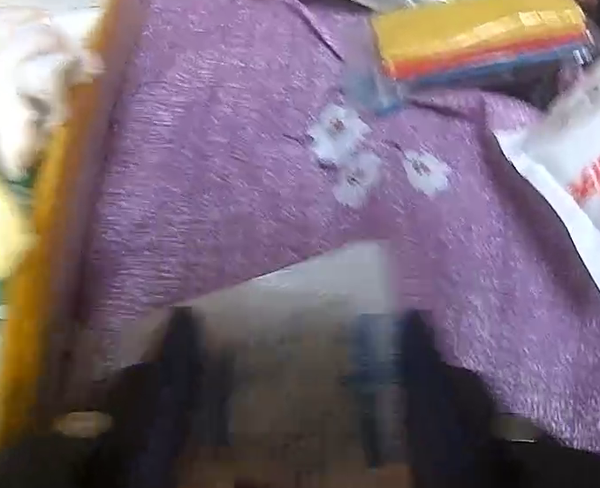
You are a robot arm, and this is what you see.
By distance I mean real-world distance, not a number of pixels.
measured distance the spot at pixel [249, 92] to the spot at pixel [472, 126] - 3.4 in
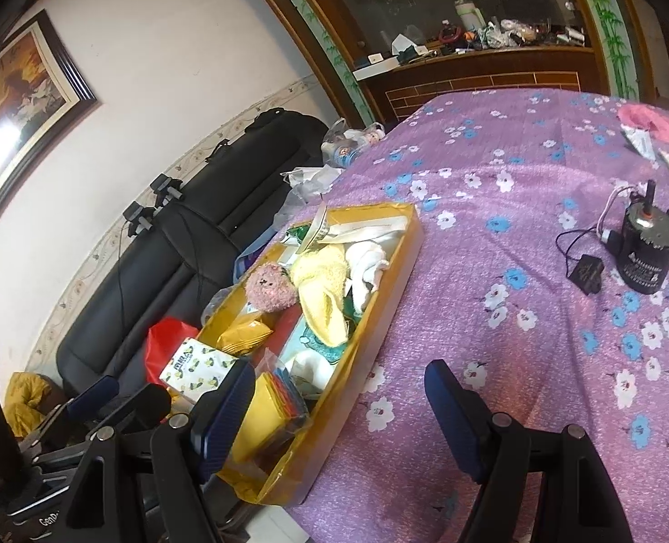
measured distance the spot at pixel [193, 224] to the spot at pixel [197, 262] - 6.5 in
